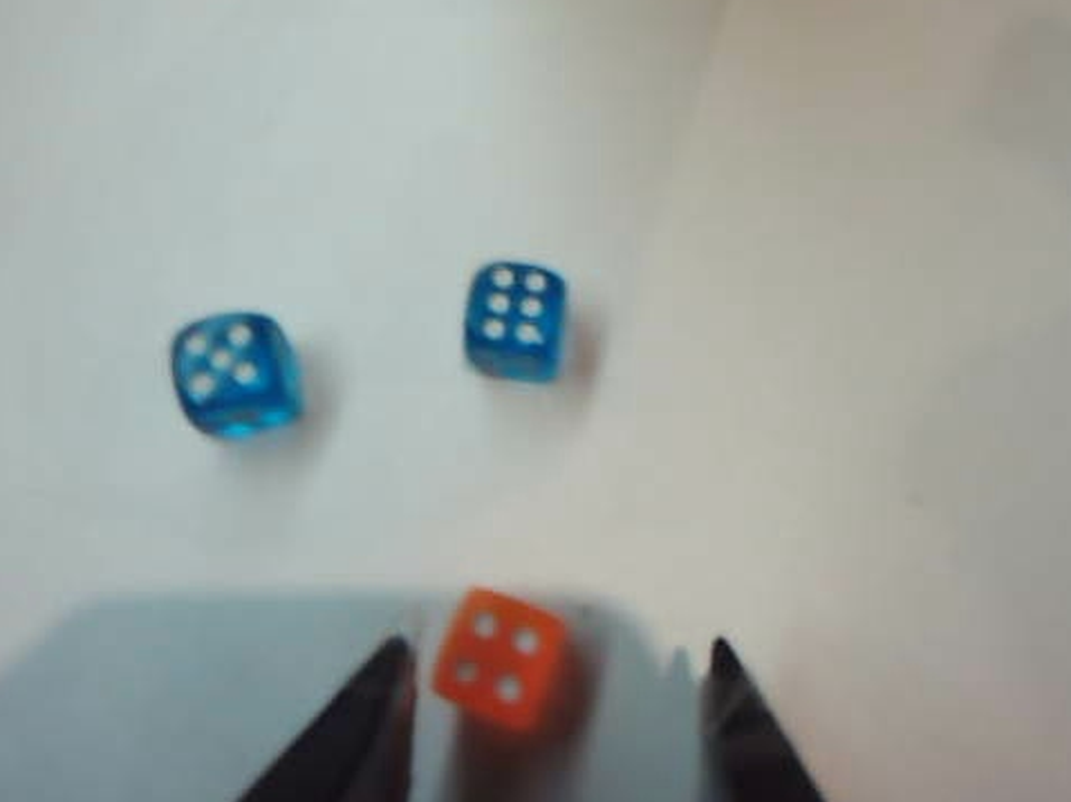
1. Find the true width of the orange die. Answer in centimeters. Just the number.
1.3
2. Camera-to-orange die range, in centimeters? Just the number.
10.8
